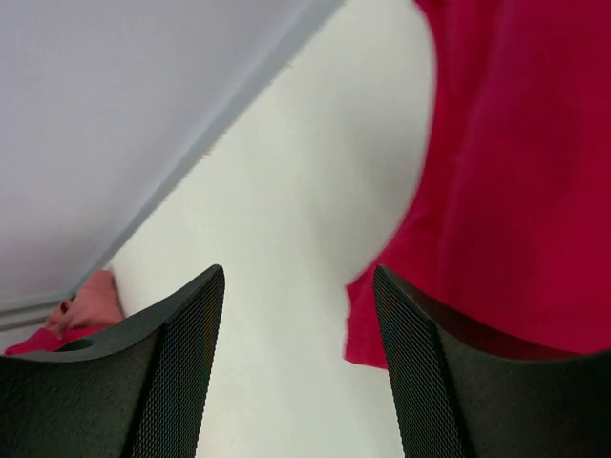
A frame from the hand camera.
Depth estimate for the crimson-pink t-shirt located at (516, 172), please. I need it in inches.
Measured from the camera, the crimson-pink t-shirt located at (516, 172) is 5.9 in away.

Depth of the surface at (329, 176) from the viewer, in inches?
Looking through the camera, the surface at (329, 176) is about 8.9 in away.

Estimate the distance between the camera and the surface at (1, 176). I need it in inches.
The z-distance from the camera to the surface at (1, 176) is 10.4 in.

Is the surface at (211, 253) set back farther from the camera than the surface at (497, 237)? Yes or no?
yes

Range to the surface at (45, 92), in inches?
The distance between the lens and the surface at (45, 92) is 8.5 in.

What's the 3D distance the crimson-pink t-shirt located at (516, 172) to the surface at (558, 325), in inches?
The surface at (558, 325) lies at a distance from the crimson-pink t-shirt located at (516, 172) of about 2.5 in.

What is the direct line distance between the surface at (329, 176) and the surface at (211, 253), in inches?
The actual distance between the surface at (329, 176) and the surface at (211, 253) is close to 5.1 in.

